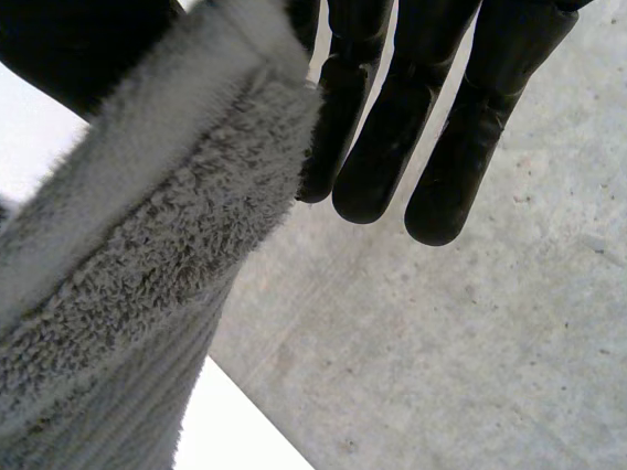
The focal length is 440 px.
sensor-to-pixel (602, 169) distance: 26.8 in
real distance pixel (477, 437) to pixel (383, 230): 14.2 in
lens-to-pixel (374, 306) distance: 30.0 in
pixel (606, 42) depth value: 27.8 in
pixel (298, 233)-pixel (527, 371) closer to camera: pixel (527, 371)
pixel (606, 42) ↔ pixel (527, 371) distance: 21.2 in
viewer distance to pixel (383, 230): 30.6 in
